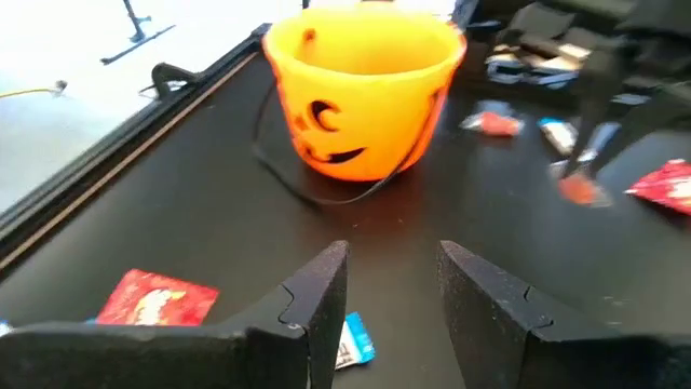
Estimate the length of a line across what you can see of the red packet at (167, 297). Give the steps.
Physical span ≈ 7.8 cm
Opposite edges: (111, 296), (215, 298)
Span in the image = √((215 − 111)² + (298 − 296)²) = 104 px
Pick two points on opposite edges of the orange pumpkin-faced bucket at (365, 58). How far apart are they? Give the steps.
Physical span ≈ 15.3 cm
Opposite edges: (281, 101), (449, 82)
Span in the image = √((449 − 281)² + (101 − 82)²) = 169 px
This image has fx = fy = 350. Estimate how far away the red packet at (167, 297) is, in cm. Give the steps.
Distance = focal length × physical span / span in the image = 350 × 7.8 / 104 = 26.2 cm
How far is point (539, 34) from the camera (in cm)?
23.9
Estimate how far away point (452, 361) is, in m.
0.25
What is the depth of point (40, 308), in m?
0.28
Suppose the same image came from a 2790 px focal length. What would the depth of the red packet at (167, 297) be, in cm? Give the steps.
Distance = focal length × physical span / span in the image = 2790 × 7.8 / 104 = 209.2 cm
